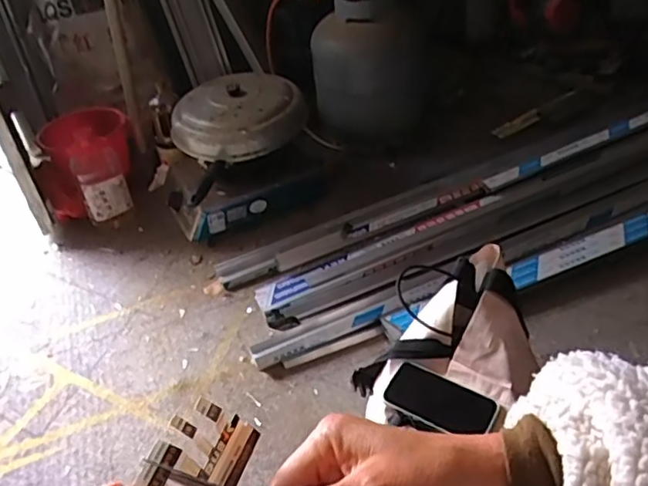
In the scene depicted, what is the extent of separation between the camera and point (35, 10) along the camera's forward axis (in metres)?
1.658

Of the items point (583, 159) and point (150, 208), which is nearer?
point (583, 159)

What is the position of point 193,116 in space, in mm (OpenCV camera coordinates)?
(-309, -300, 1426)

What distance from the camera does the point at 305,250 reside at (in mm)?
1314

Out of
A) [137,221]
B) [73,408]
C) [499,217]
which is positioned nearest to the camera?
[73,408]

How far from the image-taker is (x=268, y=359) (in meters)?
1.117

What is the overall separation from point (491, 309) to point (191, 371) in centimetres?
59.4

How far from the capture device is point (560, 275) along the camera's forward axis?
117.0 centimetres

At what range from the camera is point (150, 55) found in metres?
1.740

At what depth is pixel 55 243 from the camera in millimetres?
1546

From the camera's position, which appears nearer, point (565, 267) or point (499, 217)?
point (565, 267)

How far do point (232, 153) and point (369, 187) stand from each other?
1.399 ft

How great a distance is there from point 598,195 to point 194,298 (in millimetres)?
909

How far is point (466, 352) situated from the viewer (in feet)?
2.717

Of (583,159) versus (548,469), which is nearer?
(548,469)

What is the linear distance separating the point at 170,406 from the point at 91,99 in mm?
1131

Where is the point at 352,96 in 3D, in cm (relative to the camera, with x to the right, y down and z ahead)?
(7.6, -38.5, 158.1)

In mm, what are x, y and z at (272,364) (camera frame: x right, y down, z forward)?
(-95, 226, 1124)

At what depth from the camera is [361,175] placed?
1680 mm

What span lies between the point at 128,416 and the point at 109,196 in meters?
0.640

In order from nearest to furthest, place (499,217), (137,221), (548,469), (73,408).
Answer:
(548,469)
(73,408)
(499,217)
(137,221)

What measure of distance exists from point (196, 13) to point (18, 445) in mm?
1284

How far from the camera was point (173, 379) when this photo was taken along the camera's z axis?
1.137m
